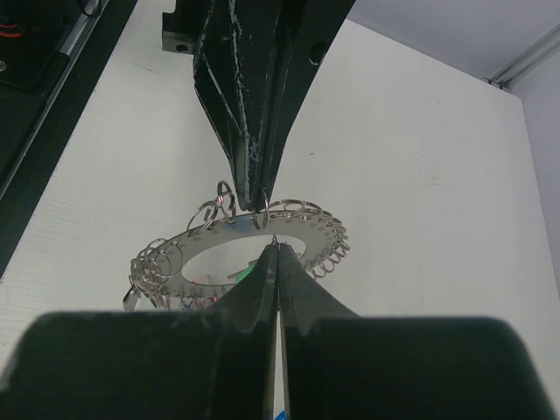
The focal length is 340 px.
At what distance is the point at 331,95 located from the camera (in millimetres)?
505

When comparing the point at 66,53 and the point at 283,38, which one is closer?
the point at 283,38

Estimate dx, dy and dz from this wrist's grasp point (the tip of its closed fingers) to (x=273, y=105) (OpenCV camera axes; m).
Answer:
(-0.002, -0.066, 0.003)

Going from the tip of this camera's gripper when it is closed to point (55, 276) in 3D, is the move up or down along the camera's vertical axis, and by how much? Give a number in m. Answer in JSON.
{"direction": "down", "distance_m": 0.039}

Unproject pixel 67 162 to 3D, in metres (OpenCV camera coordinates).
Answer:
(-0.218, -0.053, 0.346)

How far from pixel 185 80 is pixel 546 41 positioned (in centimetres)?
66.8

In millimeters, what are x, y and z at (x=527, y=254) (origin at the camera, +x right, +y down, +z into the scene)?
(387, 62, 531)

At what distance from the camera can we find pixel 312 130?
0.47 m

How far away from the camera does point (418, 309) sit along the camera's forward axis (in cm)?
42.9

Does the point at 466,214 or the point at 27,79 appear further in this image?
the point at 466,214

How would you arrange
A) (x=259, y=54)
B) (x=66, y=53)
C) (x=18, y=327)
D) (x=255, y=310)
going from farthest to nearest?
(x=66, y=53) > (x=18, y=327) > (x=259, y=54) > (x=255, y=310)

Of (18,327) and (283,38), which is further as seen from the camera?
(18,327)

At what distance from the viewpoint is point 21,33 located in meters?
0.37

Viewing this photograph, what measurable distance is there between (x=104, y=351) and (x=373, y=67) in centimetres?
61.1

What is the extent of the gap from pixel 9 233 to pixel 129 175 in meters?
0.12

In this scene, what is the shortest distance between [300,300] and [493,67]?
835 millimetres

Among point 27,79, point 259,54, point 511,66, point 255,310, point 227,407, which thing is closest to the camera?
point 227,407

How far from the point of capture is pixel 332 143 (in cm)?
47.3

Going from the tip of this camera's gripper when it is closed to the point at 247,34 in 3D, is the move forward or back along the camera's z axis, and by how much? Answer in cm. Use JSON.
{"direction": "back", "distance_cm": 1.8}

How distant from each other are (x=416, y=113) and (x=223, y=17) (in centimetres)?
48.3

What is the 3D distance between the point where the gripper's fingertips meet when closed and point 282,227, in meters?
0.05

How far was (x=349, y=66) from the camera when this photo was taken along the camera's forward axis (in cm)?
54.2

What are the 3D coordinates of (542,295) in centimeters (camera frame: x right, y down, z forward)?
(39.7, 12.2, 51.2)

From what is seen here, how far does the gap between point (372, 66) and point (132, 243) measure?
1.512ft

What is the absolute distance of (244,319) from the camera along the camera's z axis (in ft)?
0.24

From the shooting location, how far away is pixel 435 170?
524 mm

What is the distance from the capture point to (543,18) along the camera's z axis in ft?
2.00
